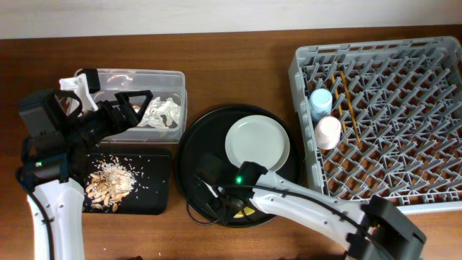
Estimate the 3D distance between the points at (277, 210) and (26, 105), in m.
0.422
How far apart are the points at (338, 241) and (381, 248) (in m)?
0.062
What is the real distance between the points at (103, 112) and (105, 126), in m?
0.027
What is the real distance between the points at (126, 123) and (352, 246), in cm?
43.3
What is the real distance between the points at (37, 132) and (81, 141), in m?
0.076
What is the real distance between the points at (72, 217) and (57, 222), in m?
0.023
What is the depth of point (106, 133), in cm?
61.9
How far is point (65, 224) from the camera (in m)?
0.444
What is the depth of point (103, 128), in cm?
60.7
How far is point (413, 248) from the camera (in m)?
0.451
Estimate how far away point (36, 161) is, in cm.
49.4
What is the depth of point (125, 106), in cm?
59.6
